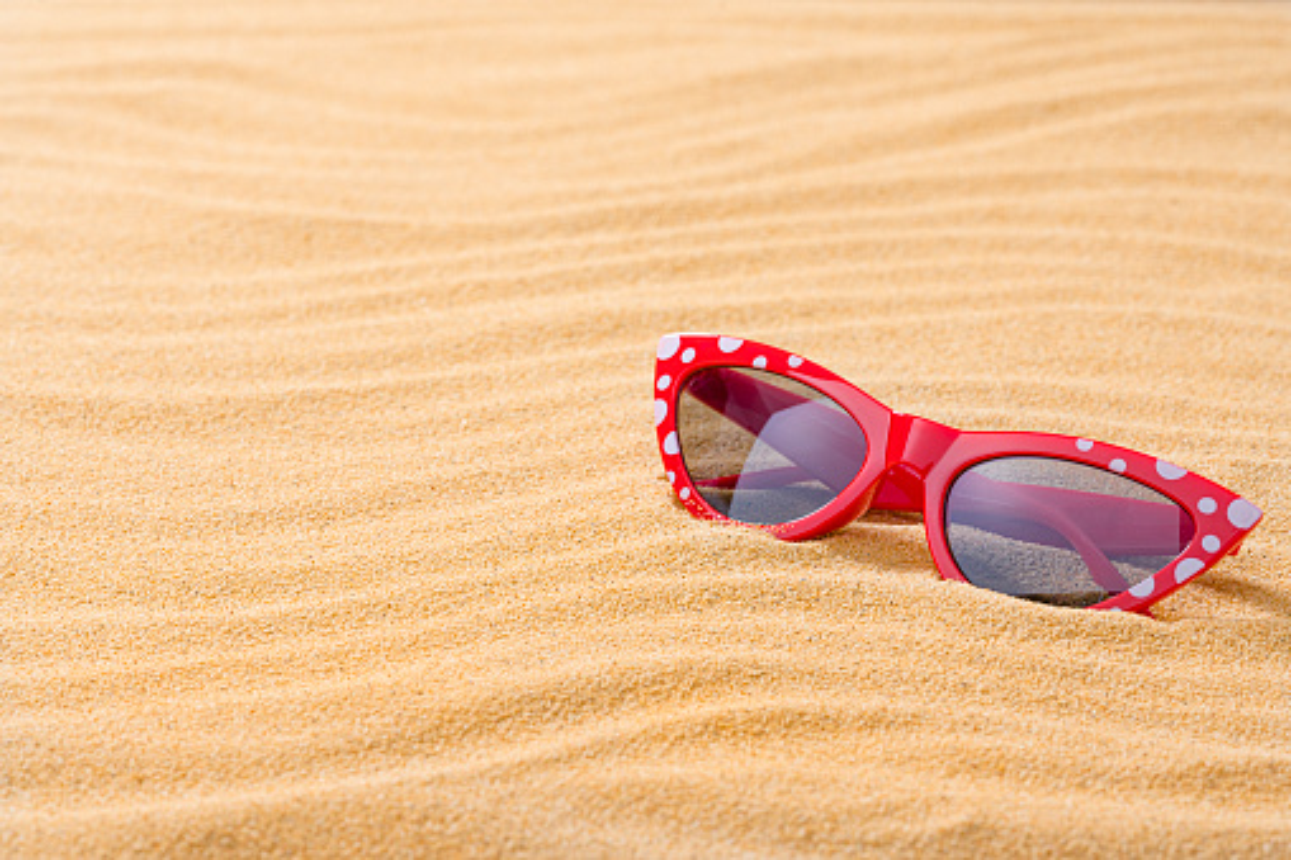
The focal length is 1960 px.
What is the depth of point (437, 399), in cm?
51.9
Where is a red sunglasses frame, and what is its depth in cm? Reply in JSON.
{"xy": [939, 462], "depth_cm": 44.8}
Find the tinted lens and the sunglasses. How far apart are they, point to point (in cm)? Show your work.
Tinted lens: at (1058, 528), depth ~ 44.1 cm
Sunglasses: at (934, 473), depth ~ 44.9 cm
Offset across the image ~ 3.0 cm
Depth offset = 44.9 - 44.1 = 0.8 cm
Total distance = sqrt(offset across the image**2 + depth offset**2) = sqrt(3.0**2 + 0.8**2) = 3.1 cm
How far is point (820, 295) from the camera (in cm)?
57.1
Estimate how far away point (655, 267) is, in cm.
59.1
